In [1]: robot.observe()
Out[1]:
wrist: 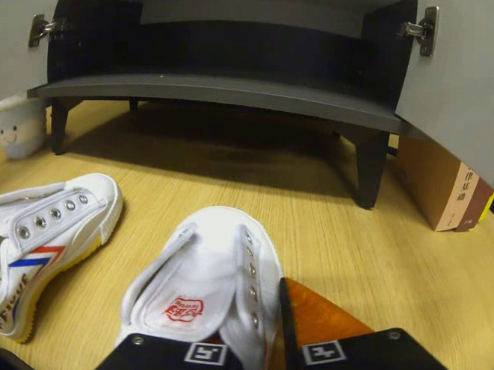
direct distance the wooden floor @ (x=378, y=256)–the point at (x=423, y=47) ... 9.5 inches
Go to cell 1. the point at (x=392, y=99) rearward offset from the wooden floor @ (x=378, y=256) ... 1.9 inches
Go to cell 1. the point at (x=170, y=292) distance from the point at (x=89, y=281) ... 3.9 inches
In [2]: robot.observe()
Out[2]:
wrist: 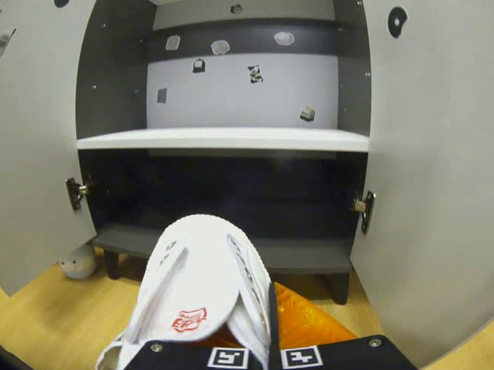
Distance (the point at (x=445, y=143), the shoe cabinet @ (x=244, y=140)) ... 9.2 inches
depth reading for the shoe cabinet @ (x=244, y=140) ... 12.0 inches
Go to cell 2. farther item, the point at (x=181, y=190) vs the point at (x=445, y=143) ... the point at (x=181, y=190)
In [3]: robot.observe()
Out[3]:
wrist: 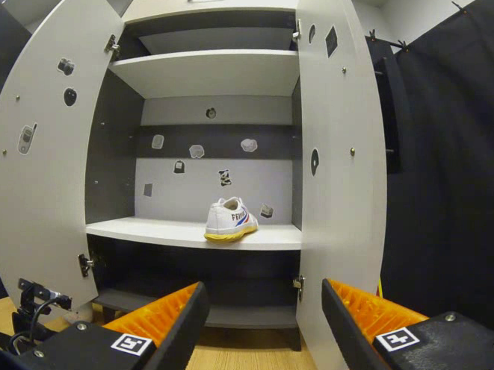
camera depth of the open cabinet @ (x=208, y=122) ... 28.4 inches
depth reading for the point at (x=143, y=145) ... 28.4 inches
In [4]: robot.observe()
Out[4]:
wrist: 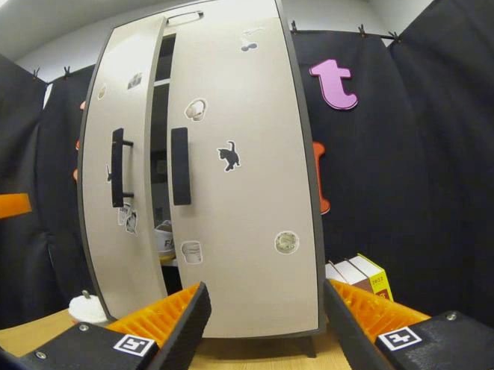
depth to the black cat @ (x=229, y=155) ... 17.7 inches
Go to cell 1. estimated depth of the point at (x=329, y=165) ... 14.3 inches
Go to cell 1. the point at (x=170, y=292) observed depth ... 4.6 inches
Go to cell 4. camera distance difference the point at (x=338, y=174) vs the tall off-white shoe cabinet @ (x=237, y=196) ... 17.7 inches
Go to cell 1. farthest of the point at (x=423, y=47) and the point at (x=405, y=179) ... the point at (x=405, y=179)
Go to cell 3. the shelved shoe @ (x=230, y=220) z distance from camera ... 16.8 inches
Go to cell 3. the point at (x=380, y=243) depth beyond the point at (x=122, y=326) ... 3.3 inches
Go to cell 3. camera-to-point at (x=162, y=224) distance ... 23.7 inches
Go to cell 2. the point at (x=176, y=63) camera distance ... 20.6 inches
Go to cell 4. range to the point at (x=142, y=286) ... 16.8 inches
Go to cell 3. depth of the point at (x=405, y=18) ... 44.5 inches
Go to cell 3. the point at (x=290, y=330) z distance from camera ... 17.6 inches
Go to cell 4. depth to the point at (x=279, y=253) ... 16.8 inches
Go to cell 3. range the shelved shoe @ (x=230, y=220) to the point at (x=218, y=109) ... 18.1 inches
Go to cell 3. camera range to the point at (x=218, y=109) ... 28.4 inches
